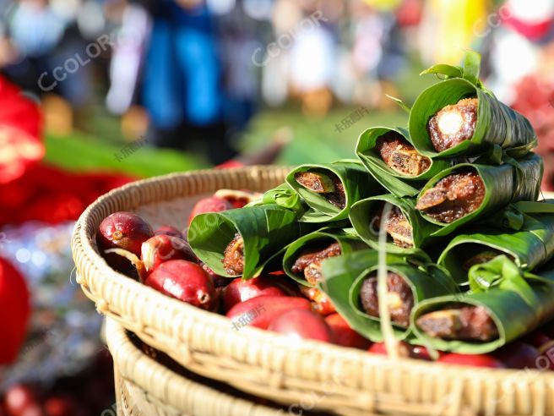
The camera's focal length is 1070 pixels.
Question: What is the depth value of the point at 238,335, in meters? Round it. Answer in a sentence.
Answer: The range from the camera to the point at 238,335 is 0.52 meters.

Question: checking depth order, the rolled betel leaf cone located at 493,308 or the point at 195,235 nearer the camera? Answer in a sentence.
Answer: In the depth comparison of the rolled betel leaf cone located at 493,308 and the point at 195,235, the closer one is the rolled betel leaf cone located at 493,308.

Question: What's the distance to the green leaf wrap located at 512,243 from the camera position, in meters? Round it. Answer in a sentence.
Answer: Looking through the camera, the green leaf wrap located at 512,243 is about 0.58 meters away.

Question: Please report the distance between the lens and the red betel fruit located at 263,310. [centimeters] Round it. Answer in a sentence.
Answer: The range from the camera to the red betel fruit located at 263,310 is 59 centimeters.

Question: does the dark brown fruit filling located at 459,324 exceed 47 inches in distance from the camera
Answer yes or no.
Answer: no

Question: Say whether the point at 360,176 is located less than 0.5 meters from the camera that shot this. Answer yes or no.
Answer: no

